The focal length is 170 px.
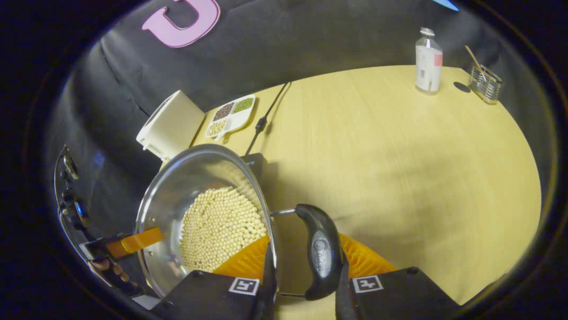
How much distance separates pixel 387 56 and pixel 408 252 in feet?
1.80

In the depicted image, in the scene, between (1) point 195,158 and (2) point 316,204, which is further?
(2) point 316,204

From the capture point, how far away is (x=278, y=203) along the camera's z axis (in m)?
0.27

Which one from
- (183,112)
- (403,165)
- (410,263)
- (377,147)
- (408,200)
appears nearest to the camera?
(410,263)

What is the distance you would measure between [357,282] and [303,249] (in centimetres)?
17.0

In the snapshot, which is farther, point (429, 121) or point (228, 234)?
point (429, 121)

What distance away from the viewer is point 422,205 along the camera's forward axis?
172 millimetres

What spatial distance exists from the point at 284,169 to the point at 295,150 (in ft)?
0.15

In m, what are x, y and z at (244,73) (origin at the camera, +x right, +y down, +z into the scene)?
(-0.129, -0.301, 0.456)

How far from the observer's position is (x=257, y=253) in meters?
0.10

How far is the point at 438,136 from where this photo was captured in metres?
0.21

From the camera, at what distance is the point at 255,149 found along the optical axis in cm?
37.2

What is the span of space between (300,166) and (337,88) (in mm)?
261

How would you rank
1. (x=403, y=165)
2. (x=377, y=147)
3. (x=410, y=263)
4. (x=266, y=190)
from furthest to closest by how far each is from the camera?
(x=266, y=190)
(x=377, y=147)
(x=403, y=165)
(x=410, y=263)

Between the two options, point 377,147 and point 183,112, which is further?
point 183,112

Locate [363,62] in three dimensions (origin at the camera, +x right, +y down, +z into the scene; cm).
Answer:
(22.4, -33.4, 38.6)

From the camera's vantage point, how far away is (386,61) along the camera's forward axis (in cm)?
36.3

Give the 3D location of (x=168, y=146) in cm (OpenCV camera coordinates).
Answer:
(-33.4, -4.7, 40.9)

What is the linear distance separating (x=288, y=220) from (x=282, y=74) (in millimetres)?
457

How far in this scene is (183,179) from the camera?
0.23m

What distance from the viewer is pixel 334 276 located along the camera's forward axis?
7.8 centimetres

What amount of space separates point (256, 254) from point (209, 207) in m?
0.16

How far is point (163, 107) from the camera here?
0.39 metres
